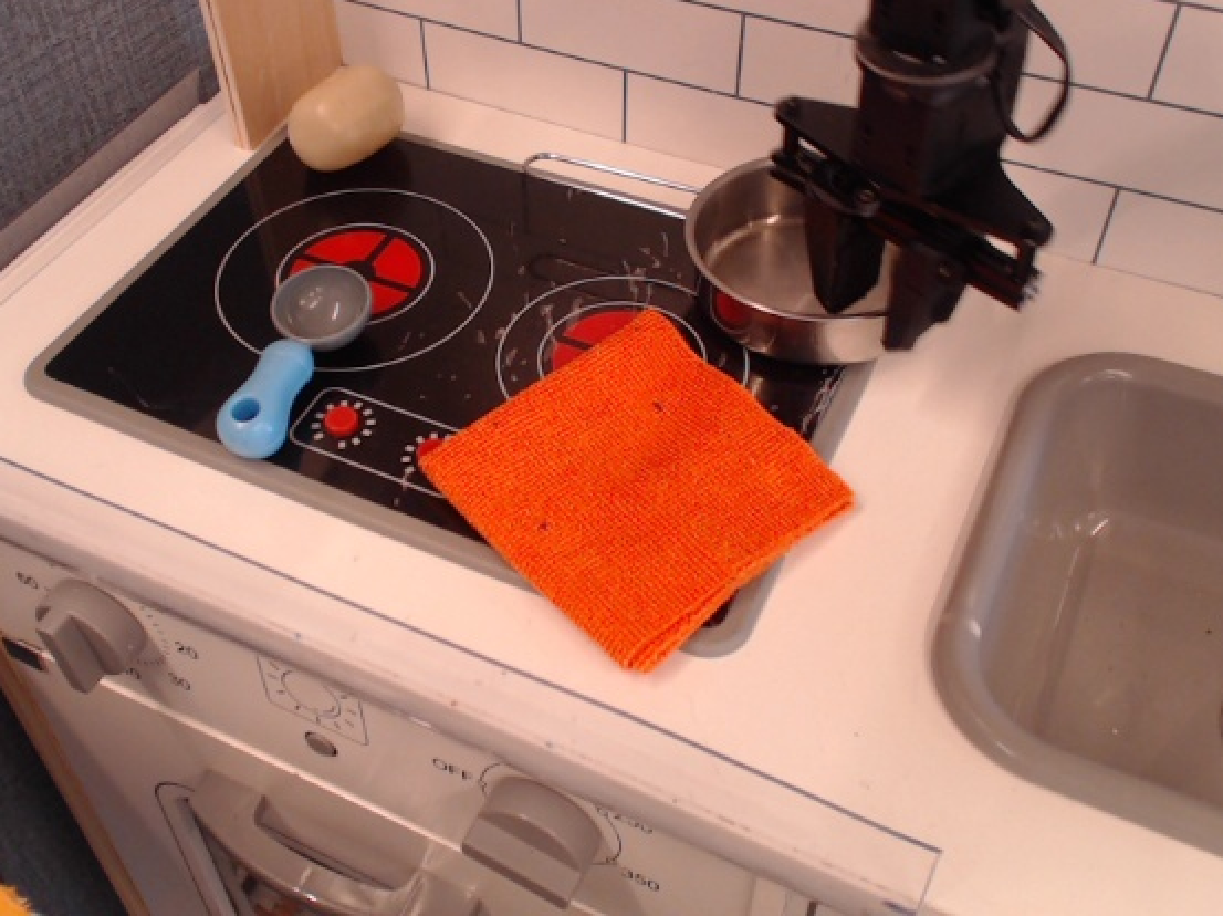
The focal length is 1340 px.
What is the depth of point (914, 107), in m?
0.389
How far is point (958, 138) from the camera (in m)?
0.404
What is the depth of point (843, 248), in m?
0.449
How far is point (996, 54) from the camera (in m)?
0.392
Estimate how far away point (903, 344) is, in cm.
44.9
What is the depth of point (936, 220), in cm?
41.8
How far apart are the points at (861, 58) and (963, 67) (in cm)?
2.8
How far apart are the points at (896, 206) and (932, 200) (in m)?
0.027
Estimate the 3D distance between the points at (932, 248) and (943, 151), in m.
0.031
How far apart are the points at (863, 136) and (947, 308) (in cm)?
7.7
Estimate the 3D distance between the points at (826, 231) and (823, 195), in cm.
1.3
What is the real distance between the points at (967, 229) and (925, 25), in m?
0.072
